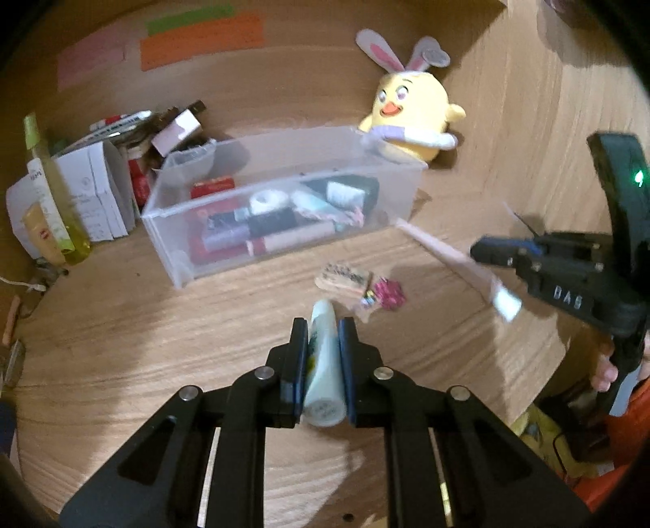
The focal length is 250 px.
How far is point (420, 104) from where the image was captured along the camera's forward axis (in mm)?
315

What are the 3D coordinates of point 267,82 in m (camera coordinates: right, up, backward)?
(-0.098, 0.304, -0.334)

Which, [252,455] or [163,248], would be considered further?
[163,248]

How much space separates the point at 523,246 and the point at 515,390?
4.23 inches

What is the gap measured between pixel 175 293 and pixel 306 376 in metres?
0.166

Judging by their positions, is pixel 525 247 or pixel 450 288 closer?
pixel 525 247

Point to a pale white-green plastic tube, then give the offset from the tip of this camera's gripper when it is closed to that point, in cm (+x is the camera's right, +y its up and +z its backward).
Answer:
[322, 365], offset (-0.1, -0.4, 4.3)

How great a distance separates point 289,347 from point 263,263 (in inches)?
5.54

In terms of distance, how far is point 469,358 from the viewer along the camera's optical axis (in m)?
0.151

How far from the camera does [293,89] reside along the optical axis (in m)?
0.360

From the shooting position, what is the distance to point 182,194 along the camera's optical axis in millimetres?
261

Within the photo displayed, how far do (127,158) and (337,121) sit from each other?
37.6cm

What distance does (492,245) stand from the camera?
159mm

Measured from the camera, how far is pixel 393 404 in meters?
0.061

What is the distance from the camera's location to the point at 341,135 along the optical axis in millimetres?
328

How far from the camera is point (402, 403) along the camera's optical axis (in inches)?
2.38

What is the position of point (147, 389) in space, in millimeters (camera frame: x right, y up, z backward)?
(-125, -89, -125)

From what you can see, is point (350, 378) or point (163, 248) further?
point (163, 248)
